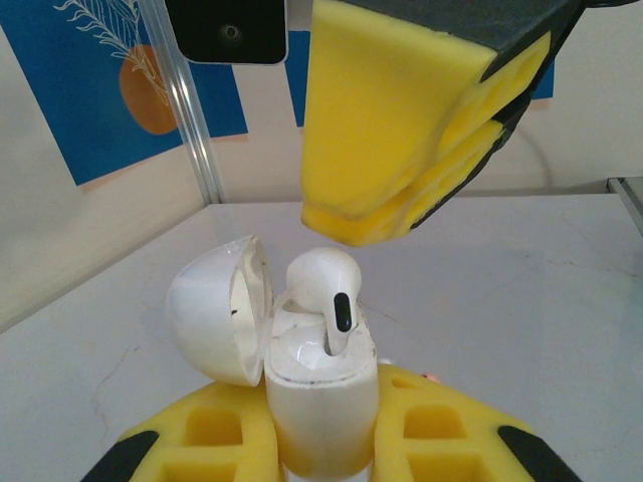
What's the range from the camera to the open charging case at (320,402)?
The open charging case at (320,402) has a depth from the camera of 0.062 meters.
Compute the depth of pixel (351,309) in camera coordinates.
Seen from the camera, pixel (351,309) lies at a depth of 0.075 meters.
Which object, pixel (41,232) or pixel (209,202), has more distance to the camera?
Comparing pixel (209,202) and pixel (41,232), the more distant object is pixel (209,202).
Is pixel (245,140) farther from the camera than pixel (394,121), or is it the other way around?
Of pixel (245,140) and pixel (394,121), the more distant from the viewpoint is pixel (245,140).
